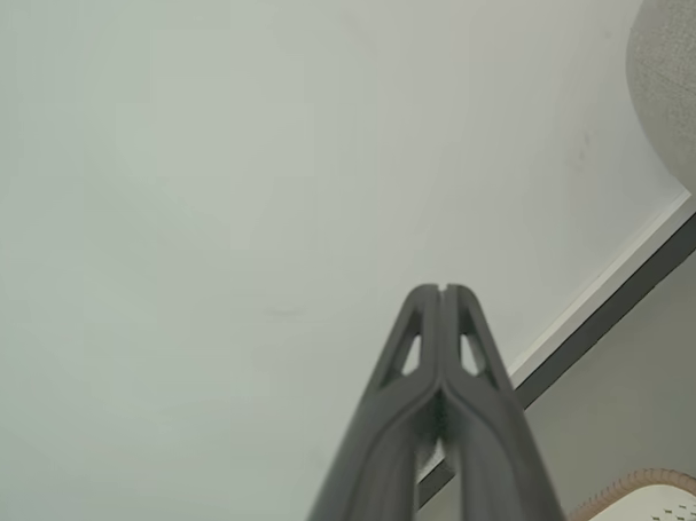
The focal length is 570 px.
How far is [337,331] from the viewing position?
0.720 m

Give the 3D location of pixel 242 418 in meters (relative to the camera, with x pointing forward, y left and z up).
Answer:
(0.800, 0.144, -0.218)

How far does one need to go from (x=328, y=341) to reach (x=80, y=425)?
36.2 cm

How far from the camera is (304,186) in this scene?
24.39 inches

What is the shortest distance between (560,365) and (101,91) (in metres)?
0.629

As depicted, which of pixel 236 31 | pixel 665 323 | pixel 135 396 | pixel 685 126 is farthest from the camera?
pixel 135 396

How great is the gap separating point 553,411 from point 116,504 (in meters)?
0.667

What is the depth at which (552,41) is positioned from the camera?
1.735ft

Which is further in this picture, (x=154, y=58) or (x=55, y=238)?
(x=55, y=238)

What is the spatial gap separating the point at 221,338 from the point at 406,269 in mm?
248

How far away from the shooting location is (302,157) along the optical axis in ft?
1.979

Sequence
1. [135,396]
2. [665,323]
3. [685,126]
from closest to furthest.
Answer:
[685,126]
[665,323]
[135,396]

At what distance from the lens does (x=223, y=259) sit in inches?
26.36

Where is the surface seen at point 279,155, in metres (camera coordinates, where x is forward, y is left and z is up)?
(0.603, 0.071, 0.110)

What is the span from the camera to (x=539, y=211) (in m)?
0.624

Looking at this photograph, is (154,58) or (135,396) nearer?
(154,58)

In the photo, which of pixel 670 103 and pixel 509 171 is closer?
pixel 670 103

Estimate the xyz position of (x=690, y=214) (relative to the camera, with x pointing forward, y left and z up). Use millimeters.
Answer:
(606, -407, 56)

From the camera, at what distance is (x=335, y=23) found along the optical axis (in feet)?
1.751

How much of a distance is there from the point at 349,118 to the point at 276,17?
113 millimetres

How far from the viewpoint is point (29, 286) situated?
2.287 feet

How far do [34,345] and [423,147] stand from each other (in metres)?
0.530

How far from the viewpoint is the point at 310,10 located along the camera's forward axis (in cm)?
52.9
